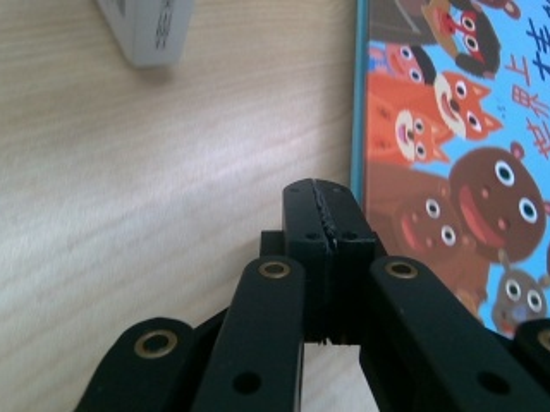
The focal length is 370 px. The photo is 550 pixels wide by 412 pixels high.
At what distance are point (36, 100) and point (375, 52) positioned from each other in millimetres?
124

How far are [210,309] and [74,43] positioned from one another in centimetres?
9.2

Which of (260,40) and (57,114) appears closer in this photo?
(57,114)

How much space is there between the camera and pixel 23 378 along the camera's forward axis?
87 millimetres

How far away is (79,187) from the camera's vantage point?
0.10 m

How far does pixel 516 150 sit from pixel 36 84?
0.18 meters

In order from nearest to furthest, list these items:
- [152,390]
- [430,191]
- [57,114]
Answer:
[152,390]
[57,114]
[430,191]

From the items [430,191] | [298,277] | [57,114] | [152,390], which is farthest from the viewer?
[430,191]

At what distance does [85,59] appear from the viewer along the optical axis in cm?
11.6

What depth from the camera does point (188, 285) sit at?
0.11 metres

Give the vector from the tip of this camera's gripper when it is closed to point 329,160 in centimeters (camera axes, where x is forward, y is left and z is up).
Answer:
(2.6, -1.0, 1.9)

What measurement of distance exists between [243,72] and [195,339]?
10.3 cm

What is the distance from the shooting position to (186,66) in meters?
0.13

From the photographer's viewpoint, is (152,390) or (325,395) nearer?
(152,390)

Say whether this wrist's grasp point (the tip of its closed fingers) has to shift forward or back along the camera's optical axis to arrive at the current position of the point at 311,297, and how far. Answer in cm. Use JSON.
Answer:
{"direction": "back", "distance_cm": 3.2}

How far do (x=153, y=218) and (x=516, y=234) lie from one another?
0.13 meters

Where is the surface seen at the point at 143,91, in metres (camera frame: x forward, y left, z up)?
(0.119, 0.042, 0.037)

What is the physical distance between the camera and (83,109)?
11.1cm

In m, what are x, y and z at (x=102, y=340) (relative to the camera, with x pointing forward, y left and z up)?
(0.095, 0.044, -0.034)

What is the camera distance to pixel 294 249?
7.9 centimetres

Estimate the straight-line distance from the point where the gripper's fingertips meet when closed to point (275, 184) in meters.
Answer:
0.02

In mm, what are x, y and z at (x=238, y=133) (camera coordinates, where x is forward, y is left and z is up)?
(127, 13, 25)

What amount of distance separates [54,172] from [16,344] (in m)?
0.04

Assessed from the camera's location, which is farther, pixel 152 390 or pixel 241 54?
pixel 241 54

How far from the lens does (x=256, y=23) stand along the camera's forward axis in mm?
145

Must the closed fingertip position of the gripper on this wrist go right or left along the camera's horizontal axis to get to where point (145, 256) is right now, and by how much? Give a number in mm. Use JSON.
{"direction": "left", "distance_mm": 47}

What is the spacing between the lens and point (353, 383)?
115 millimetres
